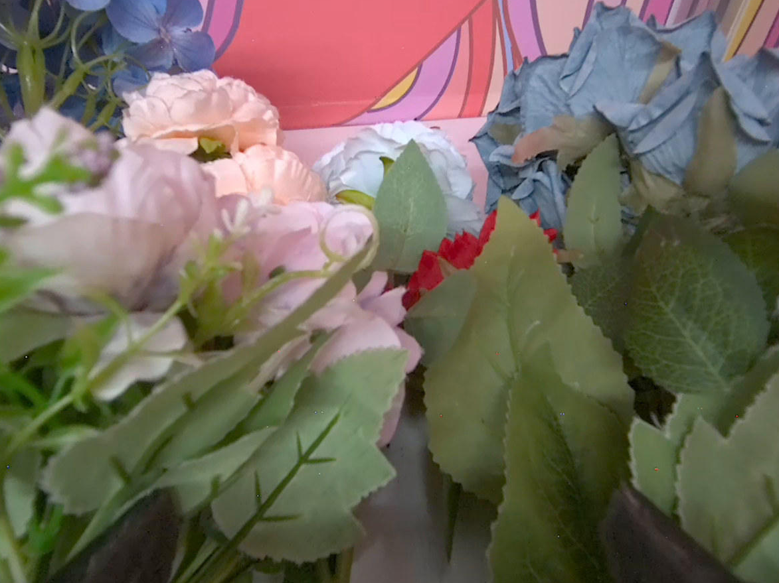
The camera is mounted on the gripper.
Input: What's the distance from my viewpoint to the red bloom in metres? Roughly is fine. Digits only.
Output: 0.16
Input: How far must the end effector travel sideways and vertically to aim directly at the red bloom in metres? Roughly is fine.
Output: right 0.02 / up 0.02
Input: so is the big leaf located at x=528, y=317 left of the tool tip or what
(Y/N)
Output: N
